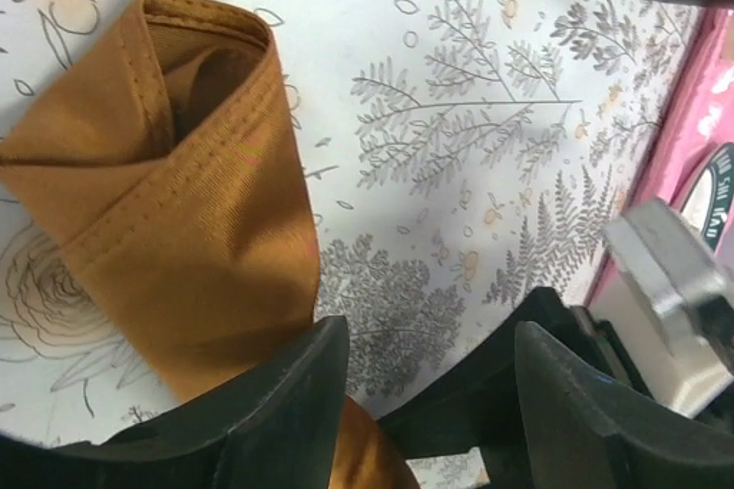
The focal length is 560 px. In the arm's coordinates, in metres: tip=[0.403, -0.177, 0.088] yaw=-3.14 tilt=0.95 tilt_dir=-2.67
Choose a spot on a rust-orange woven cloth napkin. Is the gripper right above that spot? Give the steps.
Rust-orange woven cloth napkin: pixel (154, 161)
Where the gripper would land: (327, 281)
Gap right in the image ≈ -0.041 m
Gap up in the image ≈ 0.047 m
Image right, in the arm's axes = (cos(yaw), sin(yaw)) = (cos(-3.14), sin(-3.14)) = (-1.000, -0.002)
Image up, in the arm's axes = (-sin(yaw), cos(yaw)) = (0.002, -1.000)
Move = gap right * image right + gap up * image up = -0.041 * (-1.000, -0.002) + 0.047 * (0.002, -1.000) = (0.041, -0.047) m
Goal = tip + move = (0.403, -0.177) + (0.041, -0.047) = (0.444, -0.224) m
Length of the move = sqrt(0.041^2 + (-0.047)^2) = 0.062 m
Lined up (within 0.02 m)? 0.062 >= 0.02, so no
